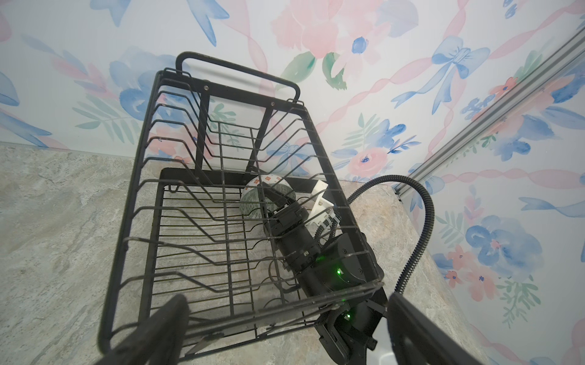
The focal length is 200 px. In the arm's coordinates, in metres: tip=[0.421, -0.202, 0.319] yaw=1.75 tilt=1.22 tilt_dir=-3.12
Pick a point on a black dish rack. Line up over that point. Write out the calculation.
Black dish rack: at (196, 250)
Where the gripper would land: (251, 329)
Gap right in the image ≈ -0.058 m
Gap up in the image ≈ 0.150 m
Image right, in the arm's axes = (cos(yaw), sin(yaw)) = (cos(1.75), sin(1.75)) = (-0.178, 0.984)
Image up, in the arm's axes = (-sin(yaw), cos(yaw)) = (-0.984, -0.178)
Move = gap right × image right + gap up × image up = -0.058 × (-0.178, 0.984) + 0.150 × (-0.984, -0.178) = (-0.137, -0.084) m
New position = tip + move = (0.421, -0.202) + (-0.137, -0.084) = (0.284, -0.286) m
Distance to move = √((-0.137)² + (-0.084)²) = 0.161 m
Lined up before moving (within 0.02 m)? 0.161 ≥ 0.02, so no
